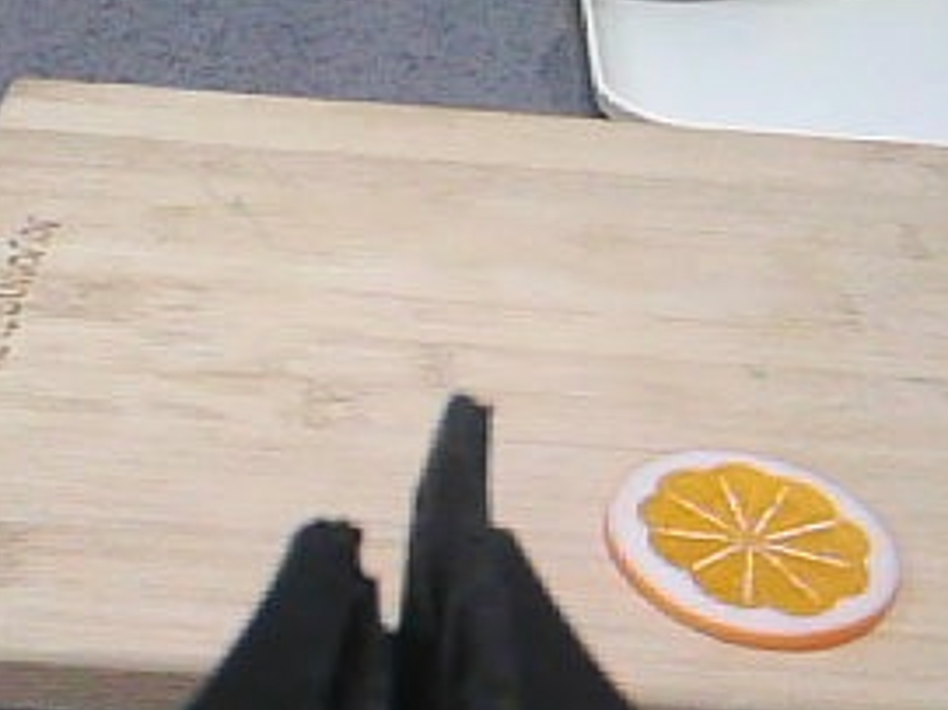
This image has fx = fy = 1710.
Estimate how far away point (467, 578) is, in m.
0.11
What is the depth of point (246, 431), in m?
0.37
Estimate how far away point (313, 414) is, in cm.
37.7
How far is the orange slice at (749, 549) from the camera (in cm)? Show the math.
True size ≈ 5.7 cm
Edge pixels: (614, 504), (893, 597)
Size in the image = √((893 − 614)² + (597 − 504)²) = 294 px
Depth = focal length × true size ÷ size in the image = 1710 × 5.7 ÷ 294 = 33.2 cm
